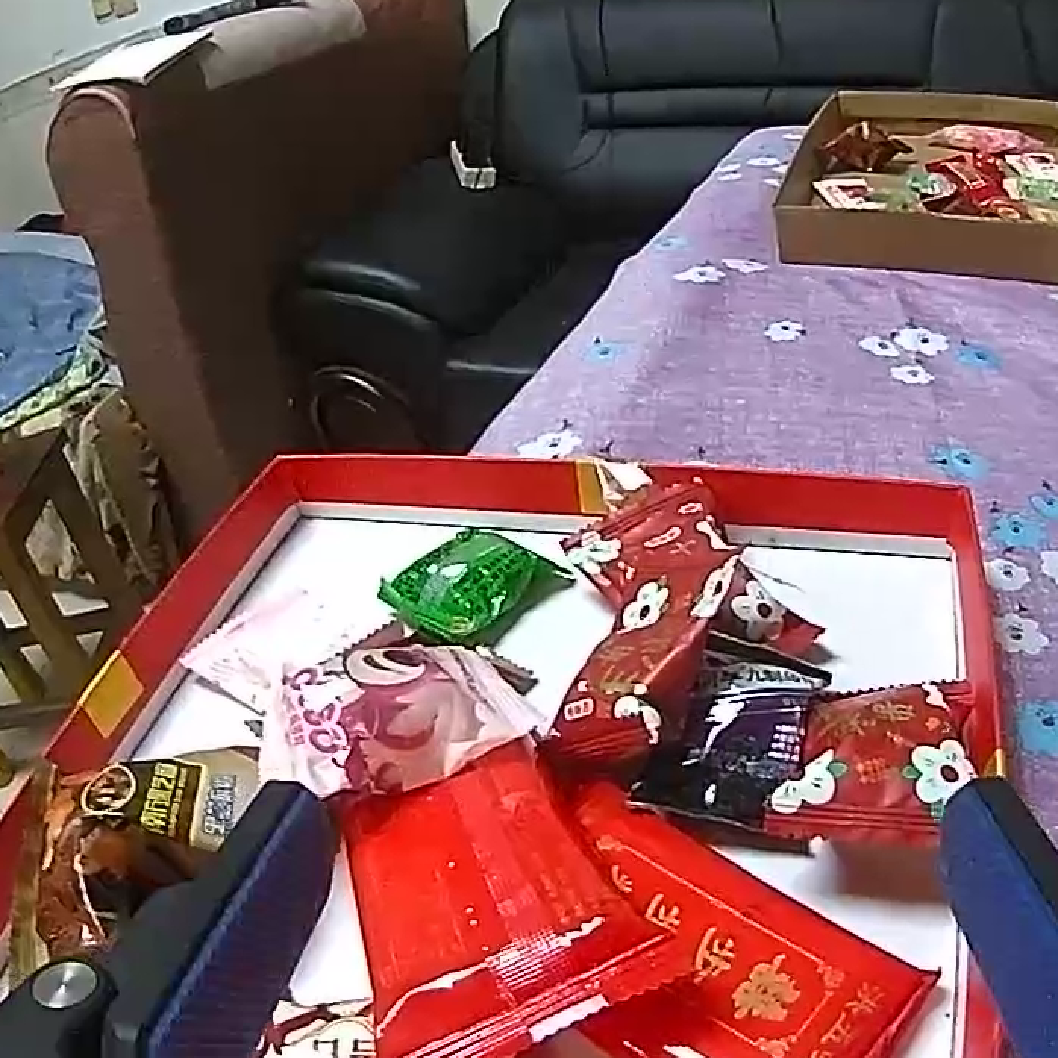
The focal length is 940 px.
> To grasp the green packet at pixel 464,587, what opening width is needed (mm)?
Around 45 mm
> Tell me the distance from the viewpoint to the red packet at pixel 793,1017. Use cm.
Around 17.0 cm
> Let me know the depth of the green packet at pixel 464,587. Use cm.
Around 29.5 cm
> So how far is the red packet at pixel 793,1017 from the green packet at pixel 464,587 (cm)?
Around 17.3 cm
